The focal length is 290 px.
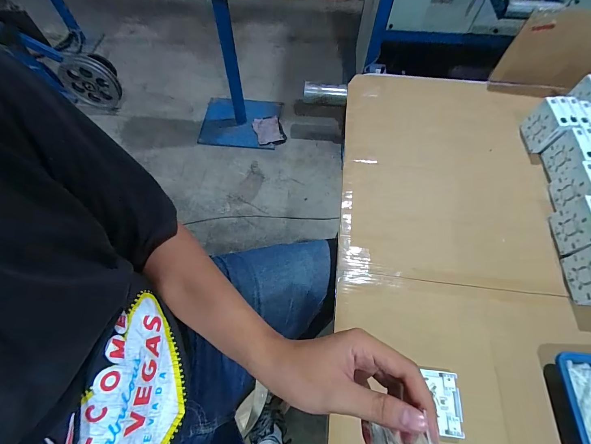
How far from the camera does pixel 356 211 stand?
0.629 meters

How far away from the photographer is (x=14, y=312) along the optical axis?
0.190 m

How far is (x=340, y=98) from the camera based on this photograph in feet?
4.817

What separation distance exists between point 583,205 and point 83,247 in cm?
77.3

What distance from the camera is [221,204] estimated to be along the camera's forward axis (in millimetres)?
1486

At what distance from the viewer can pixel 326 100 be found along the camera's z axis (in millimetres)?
1512

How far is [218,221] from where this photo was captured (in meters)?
1.440

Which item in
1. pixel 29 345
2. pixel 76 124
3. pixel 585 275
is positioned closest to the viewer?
pixel 29 345

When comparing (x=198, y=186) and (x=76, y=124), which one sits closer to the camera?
(x=76, y=124)

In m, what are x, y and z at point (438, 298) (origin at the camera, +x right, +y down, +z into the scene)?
(0.263, 0.141, 0.536)

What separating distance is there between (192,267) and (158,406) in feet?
0.501

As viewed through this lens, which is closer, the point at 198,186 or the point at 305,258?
the point at 305,258

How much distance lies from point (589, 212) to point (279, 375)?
0.624 meters

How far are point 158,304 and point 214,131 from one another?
1.527 meters

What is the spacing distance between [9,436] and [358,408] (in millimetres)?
236

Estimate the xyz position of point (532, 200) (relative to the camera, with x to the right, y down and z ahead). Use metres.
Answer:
(0.509, -0.047, 0.637)

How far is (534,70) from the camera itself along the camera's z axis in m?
0.773

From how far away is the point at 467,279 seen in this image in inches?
21.74

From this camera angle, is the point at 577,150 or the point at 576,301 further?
the point at 577,150

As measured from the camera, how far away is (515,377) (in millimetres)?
473

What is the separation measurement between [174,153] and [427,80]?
1.325m

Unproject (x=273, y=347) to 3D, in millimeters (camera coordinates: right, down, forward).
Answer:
(-21, 121, 276)

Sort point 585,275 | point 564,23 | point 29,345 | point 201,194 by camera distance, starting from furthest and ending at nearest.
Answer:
point 201,194
point 564,23
point 585,275
point 29,345
